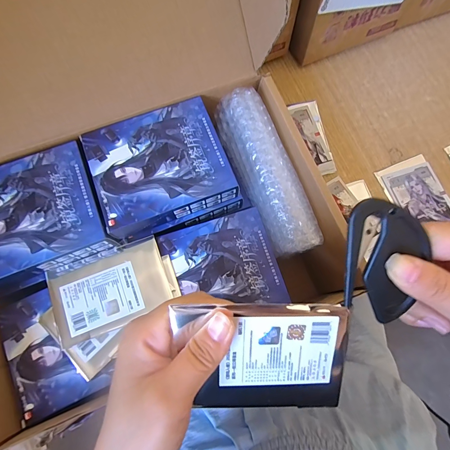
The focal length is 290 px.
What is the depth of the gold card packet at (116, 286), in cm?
26.2
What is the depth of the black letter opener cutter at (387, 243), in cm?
15.3
